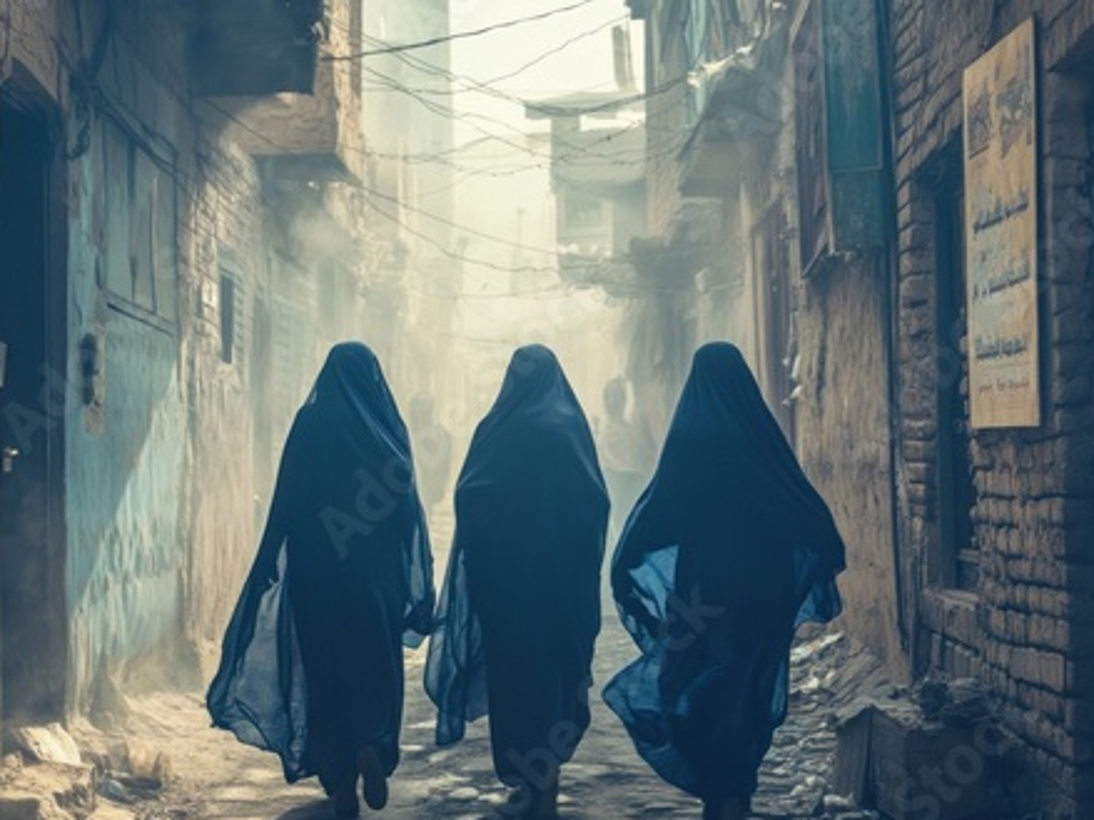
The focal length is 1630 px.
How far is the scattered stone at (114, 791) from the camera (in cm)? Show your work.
Endpoints: (97, 783), (137, 798)
True size: about 17.0 cm
Apparent size = sqrt((137 - 97)^2 + (798 - 783)^2) = 43 px
Depth = focal length * true size / apparent size = 1630 * 17.0 / 43 = 644.4 cm
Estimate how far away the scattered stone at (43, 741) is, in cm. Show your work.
Endpoints: (12, 738), (78, 745)
True size: about 26.3 cm
Apparent size = sqrt((78 - 12)^2 + (745 - 738)^2) = 66 px
Depth = focal length * true size / apparent size = 1630 * 26.3 / 66 = 649.5 cm
